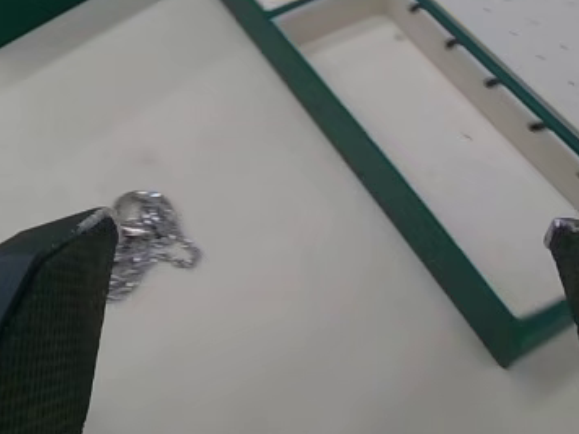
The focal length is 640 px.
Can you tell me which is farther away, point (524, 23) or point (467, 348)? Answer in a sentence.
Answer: In terms of distance to the camera, between point (524, 23) and point (467, 348) the larger belongs to point (524, 23).
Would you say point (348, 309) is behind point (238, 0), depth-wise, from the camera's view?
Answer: no
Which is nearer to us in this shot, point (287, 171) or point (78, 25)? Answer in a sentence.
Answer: For point (287, 171) versus point (78, 25), closer to the camera is point (287, 171).
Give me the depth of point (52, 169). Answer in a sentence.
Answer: Point (52, 169) lies at roughly 0.228 meters from the camera.
